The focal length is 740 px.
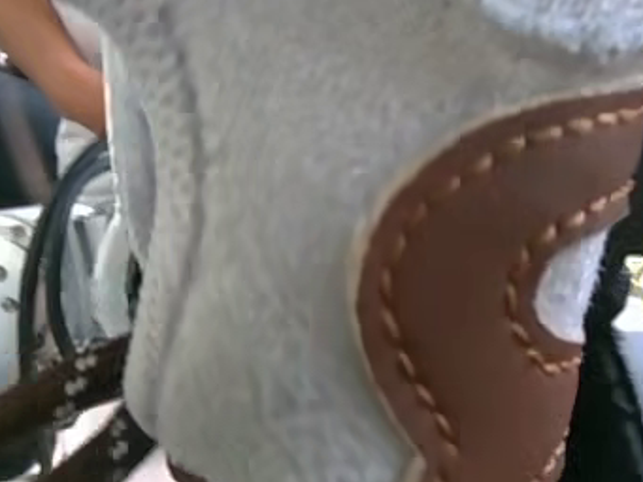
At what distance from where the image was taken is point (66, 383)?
78mm

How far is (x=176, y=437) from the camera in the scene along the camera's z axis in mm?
59

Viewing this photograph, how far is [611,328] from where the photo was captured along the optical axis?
0.235 ft

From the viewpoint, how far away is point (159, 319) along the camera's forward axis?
58 mm

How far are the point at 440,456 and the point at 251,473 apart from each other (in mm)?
15

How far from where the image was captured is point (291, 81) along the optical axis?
2.11 inches

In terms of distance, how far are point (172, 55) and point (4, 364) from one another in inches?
10.29

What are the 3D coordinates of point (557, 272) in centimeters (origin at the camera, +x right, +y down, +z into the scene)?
(1.8, 0.2, 5.6)

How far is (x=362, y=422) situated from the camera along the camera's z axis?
56mm

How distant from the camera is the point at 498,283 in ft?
0.18

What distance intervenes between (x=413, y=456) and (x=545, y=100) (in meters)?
0.03

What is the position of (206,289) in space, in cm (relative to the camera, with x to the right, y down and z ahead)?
(-0.8, 0.4, 5.6)

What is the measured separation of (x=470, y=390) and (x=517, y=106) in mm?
22

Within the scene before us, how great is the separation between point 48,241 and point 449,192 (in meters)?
0.23

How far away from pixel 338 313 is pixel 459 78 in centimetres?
1.9

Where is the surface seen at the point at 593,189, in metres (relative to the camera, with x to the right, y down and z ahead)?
(0.021, -0.004, 0.055)

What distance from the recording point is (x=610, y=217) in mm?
57

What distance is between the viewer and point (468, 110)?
2.09 inches
